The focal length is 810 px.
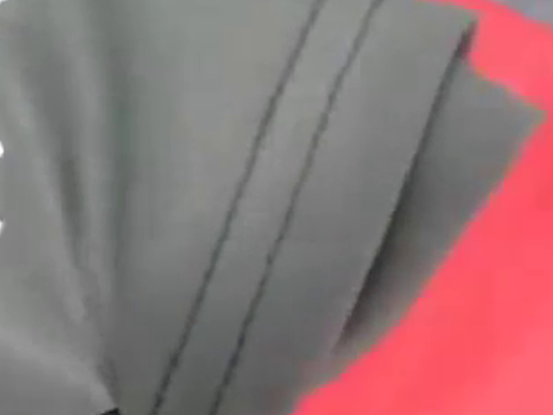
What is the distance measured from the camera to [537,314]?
17.0 cm

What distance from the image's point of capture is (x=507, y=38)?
172 mm

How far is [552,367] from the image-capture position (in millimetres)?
172

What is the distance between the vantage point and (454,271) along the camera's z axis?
0.551 feet

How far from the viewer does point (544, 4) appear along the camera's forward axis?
178 mm

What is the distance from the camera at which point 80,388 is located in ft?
0.495

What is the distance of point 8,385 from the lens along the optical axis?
0.502 feet

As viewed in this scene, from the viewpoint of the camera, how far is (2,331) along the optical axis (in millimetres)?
153

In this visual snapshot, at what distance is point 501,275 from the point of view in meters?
0.169
